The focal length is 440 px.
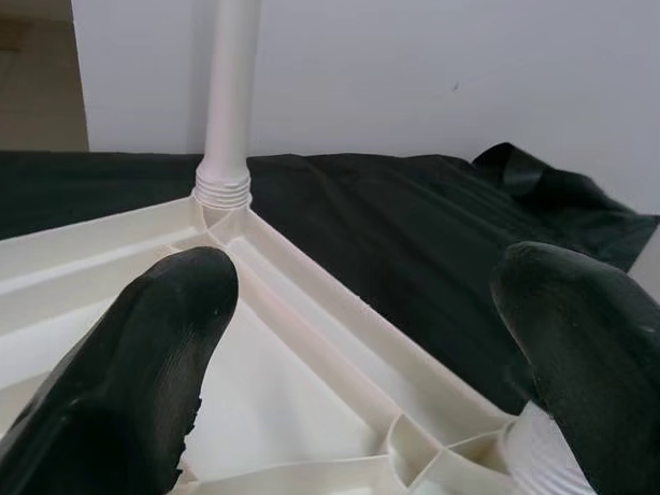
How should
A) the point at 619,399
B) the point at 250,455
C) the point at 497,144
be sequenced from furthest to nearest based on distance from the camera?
the point at 497,144, the point at 250,455, the point at 619,399

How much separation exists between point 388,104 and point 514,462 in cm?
43.9

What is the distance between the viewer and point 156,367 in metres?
0.07

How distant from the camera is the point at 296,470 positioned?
23.0cm

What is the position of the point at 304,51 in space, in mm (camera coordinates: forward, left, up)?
(477, 27, 215)

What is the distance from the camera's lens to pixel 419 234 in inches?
19.50

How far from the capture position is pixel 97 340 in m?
0.06

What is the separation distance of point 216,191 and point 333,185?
192 millimetres

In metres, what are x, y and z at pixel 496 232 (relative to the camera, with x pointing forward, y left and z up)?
(0.541, -0.205, 0.018)

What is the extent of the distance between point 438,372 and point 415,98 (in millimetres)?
389

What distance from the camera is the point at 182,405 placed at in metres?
0.07

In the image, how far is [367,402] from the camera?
263 mm

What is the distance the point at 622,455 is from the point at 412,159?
23.73 inches

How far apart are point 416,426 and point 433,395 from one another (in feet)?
0.18

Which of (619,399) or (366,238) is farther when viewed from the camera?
(366,238)

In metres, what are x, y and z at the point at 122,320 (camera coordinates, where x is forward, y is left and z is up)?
(0.065, 0.031, -0.011)

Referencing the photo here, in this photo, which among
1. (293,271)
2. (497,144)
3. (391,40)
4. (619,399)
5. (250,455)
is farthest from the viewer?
(497,144)

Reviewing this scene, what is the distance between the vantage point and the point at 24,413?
5.9 cm

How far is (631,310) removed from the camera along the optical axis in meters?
0.07

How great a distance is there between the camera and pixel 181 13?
43.7cm

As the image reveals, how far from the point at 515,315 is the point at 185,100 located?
1.594ft

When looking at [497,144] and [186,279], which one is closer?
[186,279]

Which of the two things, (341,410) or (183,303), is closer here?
(183,303)
